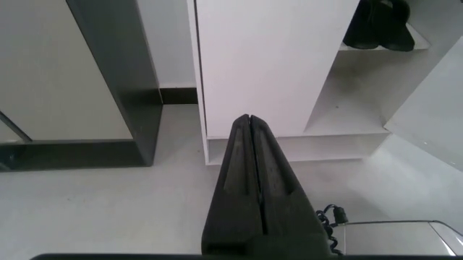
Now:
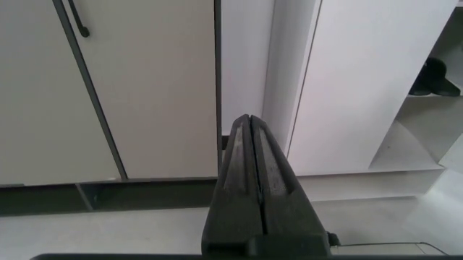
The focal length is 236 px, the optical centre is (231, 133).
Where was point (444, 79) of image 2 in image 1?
[403, 27]
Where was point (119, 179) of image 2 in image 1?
[21, 141]
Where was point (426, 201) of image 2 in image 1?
[372, 163]
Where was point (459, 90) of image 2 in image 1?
[413, 43]
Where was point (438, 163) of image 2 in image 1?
[384, 127]
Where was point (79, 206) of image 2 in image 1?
out of view
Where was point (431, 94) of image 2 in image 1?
[379, 47]
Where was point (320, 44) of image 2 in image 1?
out of view
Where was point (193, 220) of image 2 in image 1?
[118, 181]
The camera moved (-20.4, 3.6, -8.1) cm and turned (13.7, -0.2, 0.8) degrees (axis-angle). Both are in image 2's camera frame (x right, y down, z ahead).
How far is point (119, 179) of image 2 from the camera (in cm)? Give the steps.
Same point in image 1: (21, 141)
Lens distortion: small
Without the rotation = (21, 141) rotated by (-13.7, 0.2, -0.8) degrees = (15, 202)
Shift in x = 15 - 119 = -104 px
Pixels from centre = 15 - 231 = -216 px
Depth = (focal length · move right - pixels from centre · move ahead) / shift = (236 · (-20.4) - (-216) · (-8.1)) / (-104) = (-4814.4 - 1749.6) / (-104) = -6564 / (-104) = 63.1 cm
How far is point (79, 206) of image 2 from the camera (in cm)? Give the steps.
Same point in image 1: out of view, so can't triangulate
Depth ≈ 69.4 cm
